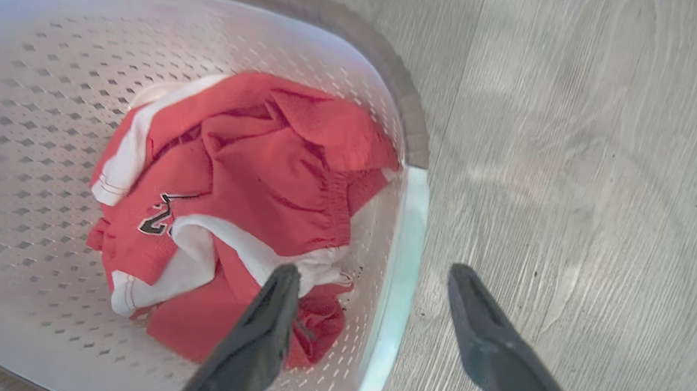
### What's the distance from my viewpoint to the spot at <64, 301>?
Maybe 11 in.

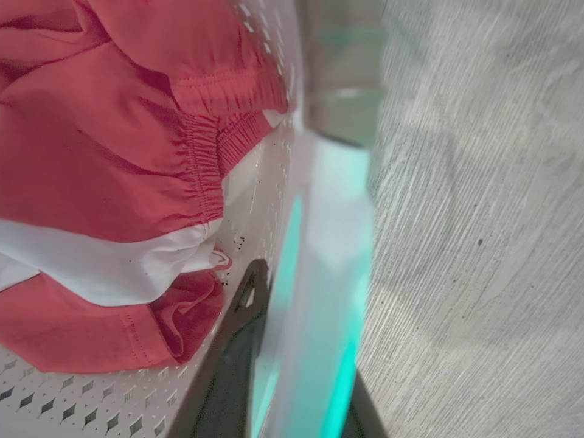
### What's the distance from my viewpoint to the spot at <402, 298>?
Maybe 9 in.

